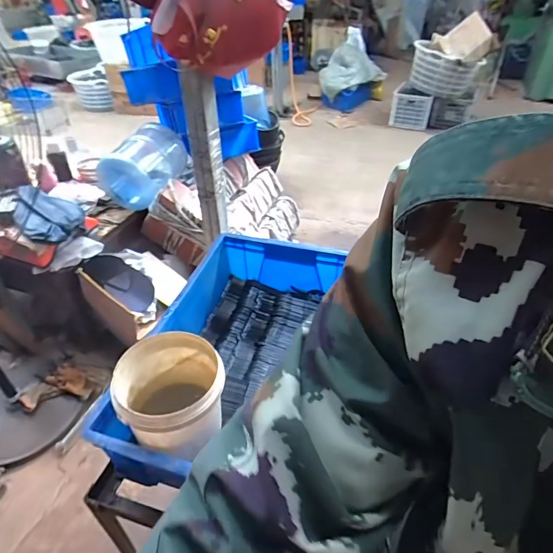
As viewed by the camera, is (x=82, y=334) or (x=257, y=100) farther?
(x=257, y=100)

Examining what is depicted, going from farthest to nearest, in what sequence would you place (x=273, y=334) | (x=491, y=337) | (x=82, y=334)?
(x=82, y=334) > (x=273, y=334) > (x=491, y=337)

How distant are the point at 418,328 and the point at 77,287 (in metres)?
1.630

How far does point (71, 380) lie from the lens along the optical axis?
151.9cm

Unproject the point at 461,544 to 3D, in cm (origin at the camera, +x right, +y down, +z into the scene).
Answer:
(8.2, 11.9, 17.2)

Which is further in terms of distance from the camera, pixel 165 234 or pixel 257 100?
pixel 257 100

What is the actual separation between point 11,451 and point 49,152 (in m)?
1.429

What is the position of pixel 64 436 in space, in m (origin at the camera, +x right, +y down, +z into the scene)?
(-0.765, 0.580, 1.401)

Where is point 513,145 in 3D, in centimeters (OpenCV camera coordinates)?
(8.9, -4.9, 14.6)

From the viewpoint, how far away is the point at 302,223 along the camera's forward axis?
8.929 feet

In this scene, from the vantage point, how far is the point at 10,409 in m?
1.478

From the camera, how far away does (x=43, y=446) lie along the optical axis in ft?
4.500

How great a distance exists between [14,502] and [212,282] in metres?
1.105

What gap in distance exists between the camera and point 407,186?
17.3cm

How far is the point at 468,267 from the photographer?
0.503ft

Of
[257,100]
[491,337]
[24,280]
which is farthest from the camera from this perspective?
[257,100]

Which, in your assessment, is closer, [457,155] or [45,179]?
[457,155]

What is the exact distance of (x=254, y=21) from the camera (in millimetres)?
1085

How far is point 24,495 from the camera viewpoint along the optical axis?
1.300 m

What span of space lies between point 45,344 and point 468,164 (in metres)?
2.063

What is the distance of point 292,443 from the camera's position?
191mm

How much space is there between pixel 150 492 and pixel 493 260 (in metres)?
0.682

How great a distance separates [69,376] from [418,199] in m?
1.691
